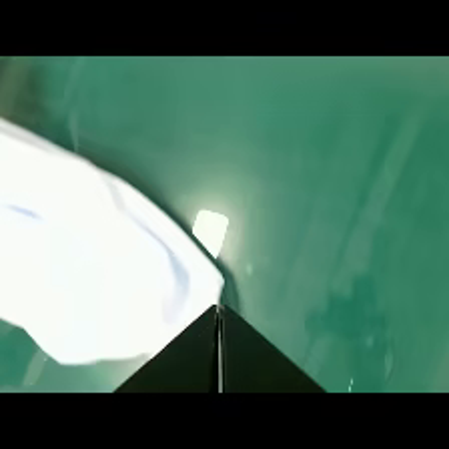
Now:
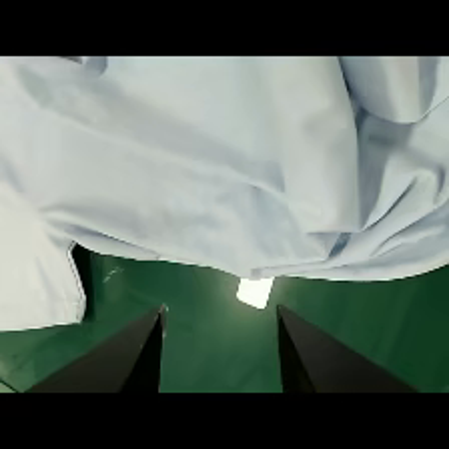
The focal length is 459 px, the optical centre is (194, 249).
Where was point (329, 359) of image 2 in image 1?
on the gripper
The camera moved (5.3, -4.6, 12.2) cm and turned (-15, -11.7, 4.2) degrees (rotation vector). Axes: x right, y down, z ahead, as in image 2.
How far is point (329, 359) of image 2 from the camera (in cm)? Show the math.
In image 1: it moves with the camera, so can't triangulate
Estimated depth ≈ 11.9 cm
